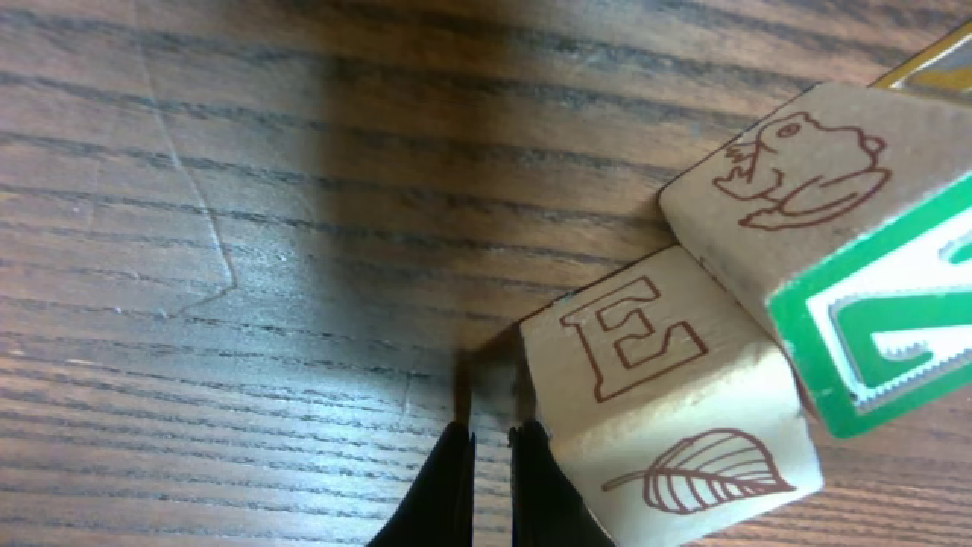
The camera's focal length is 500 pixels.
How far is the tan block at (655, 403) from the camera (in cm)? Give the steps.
True size ≈ 3.0 cm
Opposite edges: (551, 444), (782, 354)
Apparent size = sqrt((782 - 551)^2 + (444 - 354)^2) = 248 px
Distance from the camera = focal length * true size / apparent size = 500 * 3.0 / 248 = 6.0 cm
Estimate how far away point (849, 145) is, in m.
0.061
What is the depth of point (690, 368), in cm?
6.3
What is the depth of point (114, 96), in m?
0.064
